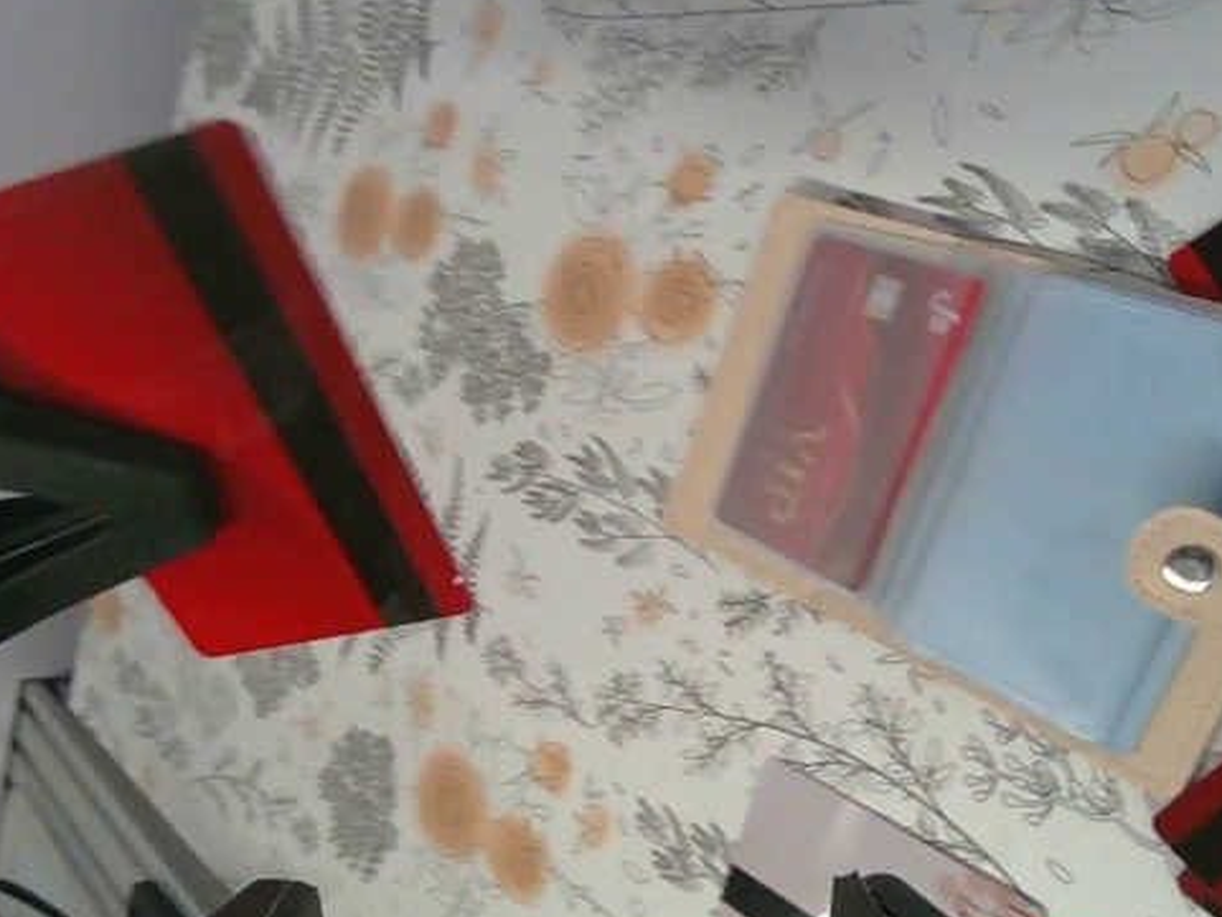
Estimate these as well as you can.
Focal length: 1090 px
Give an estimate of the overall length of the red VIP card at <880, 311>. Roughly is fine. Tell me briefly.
In real life, the red VIP card at <880, 311> is about 9 cm long.
